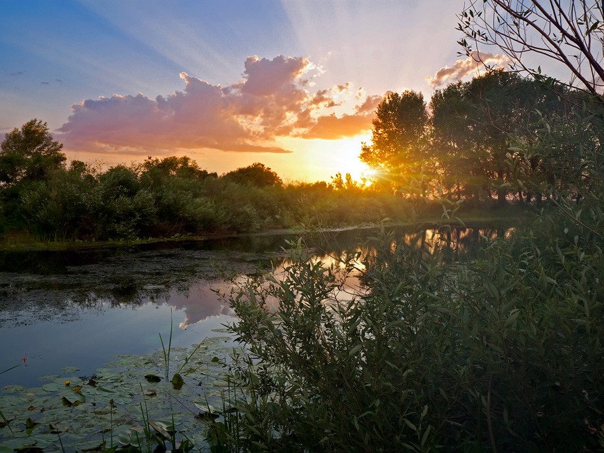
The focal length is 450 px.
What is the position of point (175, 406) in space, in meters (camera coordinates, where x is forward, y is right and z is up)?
(3.51, -1.00, -1.42)

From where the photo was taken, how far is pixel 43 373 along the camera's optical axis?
13.7 ft

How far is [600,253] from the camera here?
202 centimetres

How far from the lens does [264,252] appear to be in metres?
12.3

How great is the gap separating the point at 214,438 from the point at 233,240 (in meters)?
14.0

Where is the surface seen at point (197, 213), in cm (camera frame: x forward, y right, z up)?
(1778, -416, 50)

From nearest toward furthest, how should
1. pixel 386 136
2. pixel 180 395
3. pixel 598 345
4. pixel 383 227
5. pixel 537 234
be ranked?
pixel 598 345 → pixel 383 227 → pixel 180 395 → pixel 537 234 → pixel 386 136

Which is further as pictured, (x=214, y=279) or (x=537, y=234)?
(x=214, y=279)

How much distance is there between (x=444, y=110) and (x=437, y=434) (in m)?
33.8

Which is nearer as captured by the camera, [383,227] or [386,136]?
[383,227]

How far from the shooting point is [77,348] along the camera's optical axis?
16.2ft

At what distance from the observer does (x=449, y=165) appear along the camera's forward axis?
103 feet

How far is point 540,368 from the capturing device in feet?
5.84

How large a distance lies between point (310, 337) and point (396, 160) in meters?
36.4

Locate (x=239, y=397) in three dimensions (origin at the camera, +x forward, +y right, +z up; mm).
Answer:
(3563, -498, -1368)

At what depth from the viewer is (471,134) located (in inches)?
1154

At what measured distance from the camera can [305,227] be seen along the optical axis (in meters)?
2.65

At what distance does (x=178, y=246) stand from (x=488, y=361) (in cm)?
1366

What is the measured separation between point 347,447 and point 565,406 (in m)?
0.91

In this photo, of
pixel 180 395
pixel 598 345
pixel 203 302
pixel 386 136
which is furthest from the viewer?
pixel 386 136

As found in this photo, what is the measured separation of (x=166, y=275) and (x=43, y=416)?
6.06m

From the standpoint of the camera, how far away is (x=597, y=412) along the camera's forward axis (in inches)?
71.3

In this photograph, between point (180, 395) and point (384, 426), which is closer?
point (384, 426)
